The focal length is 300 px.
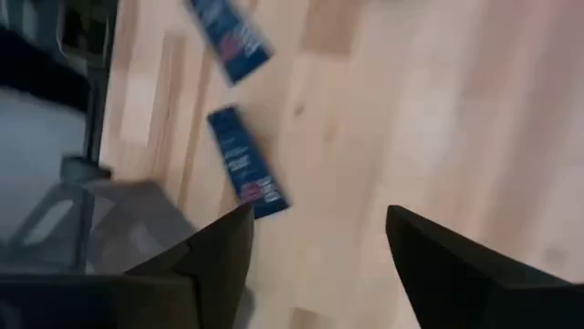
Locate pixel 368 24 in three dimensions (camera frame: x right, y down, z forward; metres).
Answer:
(0.065, -0.120, 0.251)

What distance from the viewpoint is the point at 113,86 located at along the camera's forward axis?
303 millimetres

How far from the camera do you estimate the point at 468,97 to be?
0.24 meters

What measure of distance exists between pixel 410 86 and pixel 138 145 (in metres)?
0.27

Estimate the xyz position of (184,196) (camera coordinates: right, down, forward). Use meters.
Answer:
(-0.108, 0.031, 0.297)

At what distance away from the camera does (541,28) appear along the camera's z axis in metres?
0.23

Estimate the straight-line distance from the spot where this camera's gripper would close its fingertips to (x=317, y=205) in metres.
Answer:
0.16

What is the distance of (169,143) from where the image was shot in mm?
296

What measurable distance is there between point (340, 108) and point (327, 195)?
7.8 cm

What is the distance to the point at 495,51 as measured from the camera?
234mm

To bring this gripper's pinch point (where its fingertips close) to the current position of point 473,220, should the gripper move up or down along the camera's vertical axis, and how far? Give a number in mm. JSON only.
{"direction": "down", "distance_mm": 28}

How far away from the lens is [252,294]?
0.955 feet

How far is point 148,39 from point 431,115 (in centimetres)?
27.6

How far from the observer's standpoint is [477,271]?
60mm

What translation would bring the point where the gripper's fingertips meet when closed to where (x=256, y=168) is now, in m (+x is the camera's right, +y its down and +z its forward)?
(-0.042, -0.016, 0.157)

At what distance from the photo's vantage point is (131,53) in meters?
0.30

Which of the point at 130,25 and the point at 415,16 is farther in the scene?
the point at 130,25

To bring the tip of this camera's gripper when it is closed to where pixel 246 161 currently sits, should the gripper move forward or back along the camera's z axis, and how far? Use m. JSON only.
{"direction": "forward", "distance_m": 0.154}

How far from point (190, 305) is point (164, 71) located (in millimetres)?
283

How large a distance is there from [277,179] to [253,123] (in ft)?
0.19

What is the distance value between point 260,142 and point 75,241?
188mm

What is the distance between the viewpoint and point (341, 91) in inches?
10.23

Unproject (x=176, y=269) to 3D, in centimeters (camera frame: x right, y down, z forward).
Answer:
(-2.4, 2.2, 6.1)

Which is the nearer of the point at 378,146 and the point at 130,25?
the point at 378,146

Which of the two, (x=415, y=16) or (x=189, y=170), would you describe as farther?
(x=189, y=170)
